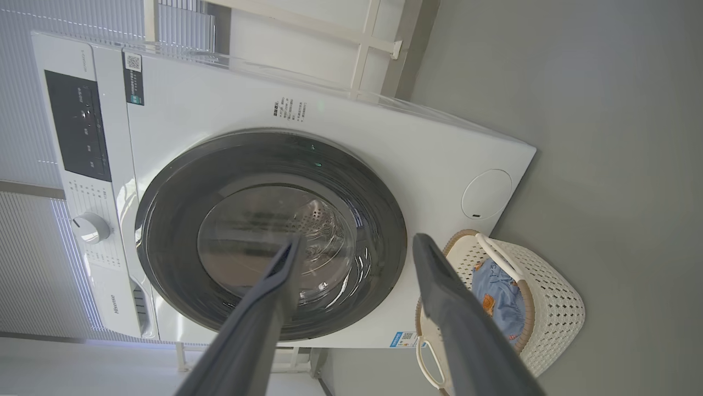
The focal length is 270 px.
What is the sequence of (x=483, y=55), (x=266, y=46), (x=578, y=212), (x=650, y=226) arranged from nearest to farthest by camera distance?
1. (x=650, y=226)
2. (x=578, y=212)
3. (x=483, y=55)
4. (x=266, y=46)

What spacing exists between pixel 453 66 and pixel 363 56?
0.41m

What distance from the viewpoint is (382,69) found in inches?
47.93

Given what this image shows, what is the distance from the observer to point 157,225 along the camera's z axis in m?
0.43

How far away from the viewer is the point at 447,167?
19.28 inches

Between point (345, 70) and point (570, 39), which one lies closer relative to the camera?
point (570, 39)

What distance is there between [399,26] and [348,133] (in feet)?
3.31

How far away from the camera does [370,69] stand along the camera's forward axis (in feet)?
3.97

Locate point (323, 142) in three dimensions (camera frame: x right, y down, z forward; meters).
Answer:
(-0.040, -0.082, 0.395)

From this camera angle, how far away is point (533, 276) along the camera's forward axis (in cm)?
39.5

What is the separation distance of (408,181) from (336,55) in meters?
0.91

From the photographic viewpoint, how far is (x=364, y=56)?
1128 mm

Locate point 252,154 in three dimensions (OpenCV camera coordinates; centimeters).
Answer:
(-13.7, -6.1, 37.7)

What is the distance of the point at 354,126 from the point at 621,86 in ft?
1.36

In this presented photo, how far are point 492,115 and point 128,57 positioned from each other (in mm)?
723

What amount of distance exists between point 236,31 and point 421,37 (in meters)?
0.74

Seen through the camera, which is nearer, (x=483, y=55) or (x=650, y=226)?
(x=650, y=226)

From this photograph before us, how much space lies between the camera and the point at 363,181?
431mm

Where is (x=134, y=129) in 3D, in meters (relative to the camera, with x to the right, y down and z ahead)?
(-0.318, -0.102, 0.390)

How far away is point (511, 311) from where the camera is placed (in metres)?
0.42

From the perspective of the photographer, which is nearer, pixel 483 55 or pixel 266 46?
pixel 483 55

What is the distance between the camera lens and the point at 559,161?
0.48 m

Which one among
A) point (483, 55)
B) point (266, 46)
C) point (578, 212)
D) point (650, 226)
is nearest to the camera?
point (650, 226)
